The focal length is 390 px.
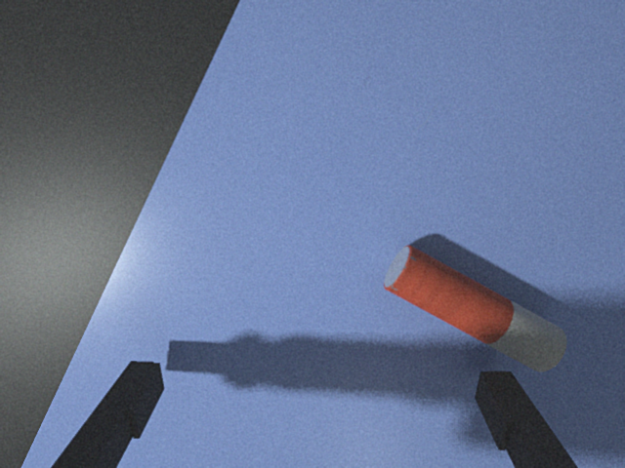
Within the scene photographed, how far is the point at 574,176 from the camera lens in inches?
4.35

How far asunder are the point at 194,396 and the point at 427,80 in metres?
0.120

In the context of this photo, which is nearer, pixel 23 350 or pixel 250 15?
pixel 250 15

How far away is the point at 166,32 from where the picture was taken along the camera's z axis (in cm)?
10.9

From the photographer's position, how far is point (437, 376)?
0.123 meters

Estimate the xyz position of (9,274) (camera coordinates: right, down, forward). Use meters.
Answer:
(-0.096, 0.013, 0.124)

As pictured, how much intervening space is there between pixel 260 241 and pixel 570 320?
97 millimetres

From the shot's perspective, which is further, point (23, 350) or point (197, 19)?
point (23, 350)

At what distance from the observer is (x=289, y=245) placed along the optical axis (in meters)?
0.117

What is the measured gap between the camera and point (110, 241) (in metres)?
0.120

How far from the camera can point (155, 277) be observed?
121mm

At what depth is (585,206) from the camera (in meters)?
0.112

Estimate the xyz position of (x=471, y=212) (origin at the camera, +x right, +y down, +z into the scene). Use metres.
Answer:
(0.046, -0.006, 0.113)

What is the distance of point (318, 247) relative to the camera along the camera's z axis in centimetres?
11.7

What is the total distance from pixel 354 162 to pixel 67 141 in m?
0.085

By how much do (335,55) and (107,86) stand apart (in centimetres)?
6.6
